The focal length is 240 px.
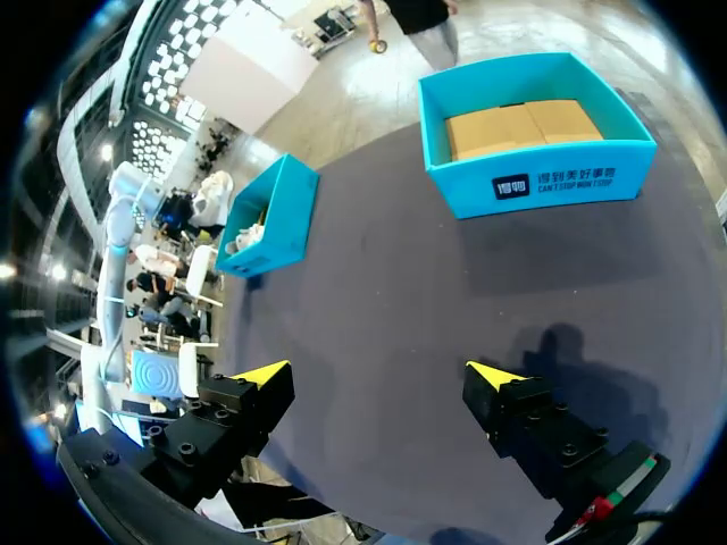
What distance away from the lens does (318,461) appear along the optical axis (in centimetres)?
42.4

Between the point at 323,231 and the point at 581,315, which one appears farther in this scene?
the point at 323,231

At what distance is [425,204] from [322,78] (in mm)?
5326

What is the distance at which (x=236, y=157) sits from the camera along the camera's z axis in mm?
4925

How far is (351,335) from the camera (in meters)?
0.468

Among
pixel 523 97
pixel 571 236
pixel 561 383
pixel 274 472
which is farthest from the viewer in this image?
pixel 274 472

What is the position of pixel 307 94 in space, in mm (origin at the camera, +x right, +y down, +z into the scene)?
(-1480, -3780, 3654)

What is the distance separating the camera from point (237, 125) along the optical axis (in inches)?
173.52

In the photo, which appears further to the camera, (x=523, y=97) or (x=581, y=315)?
(x=523, y=97)

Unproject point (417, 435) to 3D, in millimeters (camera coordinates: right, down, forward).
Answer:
(64, 263, 338)

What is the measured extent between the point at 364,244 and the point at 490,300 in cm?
28.8

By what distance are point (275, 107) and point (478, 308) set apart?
6.269m

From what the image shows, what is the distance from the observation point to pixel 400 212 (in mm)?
481

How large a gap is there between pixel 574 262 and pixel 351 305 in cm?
42.0

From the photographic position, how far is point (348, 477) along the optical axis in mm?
374

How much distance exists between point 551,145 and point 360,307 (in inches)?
16.86

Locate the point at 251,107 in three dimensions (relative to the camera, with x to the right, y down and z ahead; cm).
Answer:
(-309.5, -416.4, 404.4)

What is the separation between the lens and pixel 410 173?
49.7 cm

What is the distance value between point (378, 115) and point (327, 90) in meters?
2.133

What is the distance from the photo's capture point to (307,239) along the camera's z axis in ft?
2.090

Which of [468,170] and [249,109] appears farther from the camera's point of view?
[249,109]

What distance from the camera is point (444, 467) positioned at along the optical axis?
29.3 cm

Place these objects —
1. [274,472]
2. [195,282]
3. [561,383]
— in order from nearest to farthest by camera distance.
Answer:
[561,383]
[274,472]
[195,282]
